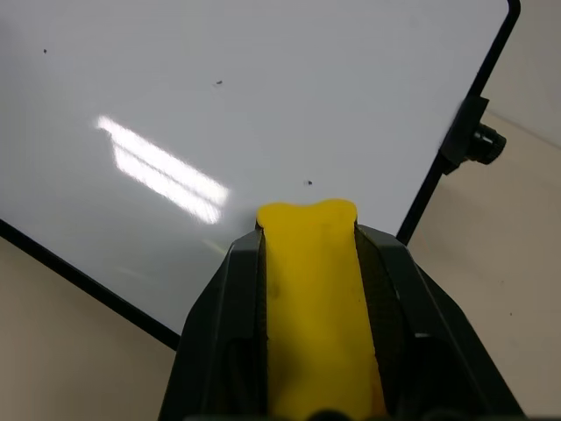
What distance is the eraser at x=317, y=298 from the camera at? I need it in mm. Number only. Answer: 91
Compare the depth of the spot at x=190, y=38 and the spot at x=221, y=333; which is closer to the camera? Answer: spot at x=221, y=333
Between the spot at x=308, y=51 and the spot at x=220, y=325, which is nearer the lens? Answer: spot at x=220, y=325
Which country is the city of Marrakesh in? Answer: Morocco
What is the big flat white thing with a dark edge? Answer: It looks like a whiteboard.
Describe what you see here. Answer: A dark gripper holds a yellow object in front of a glossy white board that has a black frame and a few small dark specks, with a beige surface around it.
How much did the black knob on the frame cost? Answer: I can't tell the knob's price from a photo.
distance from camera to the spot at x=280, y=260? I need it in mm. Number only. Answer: 97
